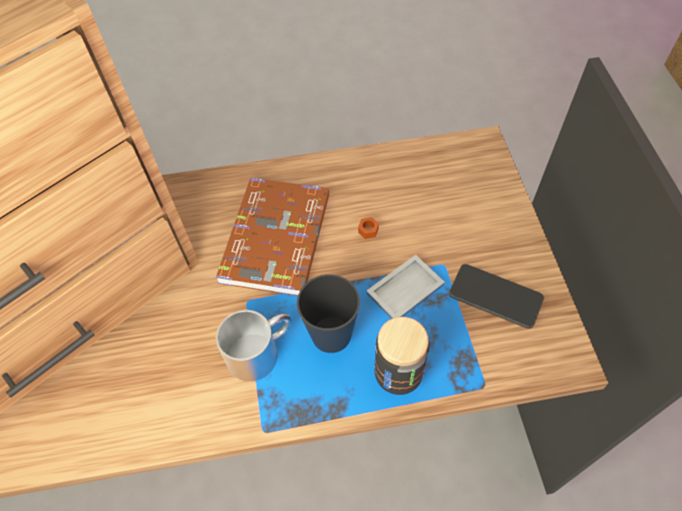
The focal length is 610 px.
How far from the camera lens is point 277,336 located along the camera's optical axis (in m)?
0.925

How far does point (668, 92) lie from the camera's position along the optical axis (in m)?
2.487

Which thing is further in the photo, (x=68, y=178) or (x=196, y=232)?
(x=196, y=232)

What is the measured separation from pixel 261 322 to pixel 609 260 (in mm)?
664

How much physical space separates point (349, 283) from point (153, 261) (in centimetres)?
30.0

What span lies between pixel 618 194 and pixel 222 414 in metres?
0.760

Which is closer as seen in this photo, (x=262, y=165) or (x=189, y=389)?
(x=189, y=389)

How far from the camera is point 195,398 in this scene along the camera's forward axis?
903mm

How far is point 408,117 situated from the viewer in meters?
2.451

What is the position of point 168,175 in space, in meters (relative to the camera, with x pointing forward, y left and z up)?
(1.134, 0.322, 0.149)

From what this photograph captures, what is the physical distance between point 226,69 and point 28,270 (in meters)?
2.077

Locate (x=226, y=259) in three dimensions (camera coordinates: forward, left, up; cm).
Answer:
(100.6, 19.0, -0.7)

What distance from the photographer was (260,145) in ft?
7.849

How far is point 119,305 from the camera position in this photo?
36.32 inches

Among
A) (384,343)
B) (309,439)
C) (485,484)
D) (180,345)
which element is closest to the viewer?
(384,343)

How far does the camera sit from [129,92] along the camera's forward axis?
257.5 centimetres

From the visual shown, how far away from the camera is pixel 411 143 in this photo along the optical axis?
1160 millimetres
